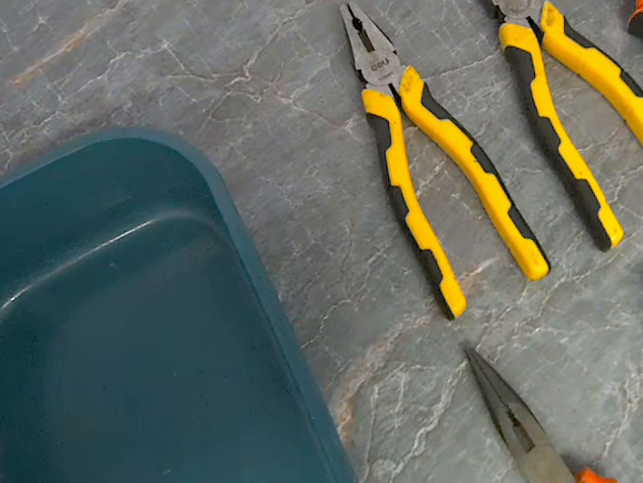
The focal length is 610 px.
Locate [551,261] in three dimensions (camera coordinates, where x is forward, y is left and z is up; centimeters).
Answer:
(28.9, -11.5, -0.9)

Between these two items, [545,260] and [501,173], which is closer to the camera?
[545,260]

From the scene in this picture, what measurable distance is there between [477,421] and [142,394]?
156 millimetres

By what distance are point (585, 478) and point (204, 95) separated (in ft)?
0.867

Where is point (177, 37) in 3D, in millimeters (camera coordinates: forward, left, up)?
(367, 80, 112)

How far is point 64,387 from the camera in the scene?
0.317 meters

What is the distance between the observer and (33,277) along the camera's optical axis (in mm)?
332

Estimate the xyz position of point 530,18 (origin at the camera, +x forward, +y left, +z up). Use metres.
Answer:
(0.310, -0.114, 0.113)

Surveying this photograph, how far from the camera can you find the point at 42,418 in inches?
12.40

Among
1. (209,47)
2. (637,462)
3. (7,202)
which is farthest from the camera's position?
(209,47)

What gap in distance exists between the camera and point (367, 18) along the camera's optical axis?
1.077 feet

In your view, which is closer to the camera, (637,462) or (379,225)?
(637,462)

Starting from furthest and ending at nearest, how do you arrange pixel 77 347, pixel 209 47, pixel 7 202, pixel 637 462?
pixel 209 47 > pixel 77 347 > pixel 7 202 > pixel 637 462

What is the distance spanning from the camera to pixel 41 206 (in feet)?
0.984

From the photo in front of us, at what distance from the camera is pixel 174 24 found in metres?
0.370

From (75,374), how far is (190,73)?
158 millimetres

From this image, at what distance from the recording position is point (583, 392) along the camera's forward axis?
271 mm

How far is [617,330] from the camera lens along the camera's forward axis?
0.900 ft

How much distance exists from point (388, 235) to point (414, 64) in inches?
3.70

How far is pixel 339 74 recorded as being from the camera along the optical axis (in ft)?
1.115

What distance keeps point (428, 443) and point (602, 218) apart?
0.127 meters

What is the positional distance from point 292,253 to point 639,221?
175mm

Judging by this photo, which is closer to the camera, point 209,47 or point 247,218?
point 247,218
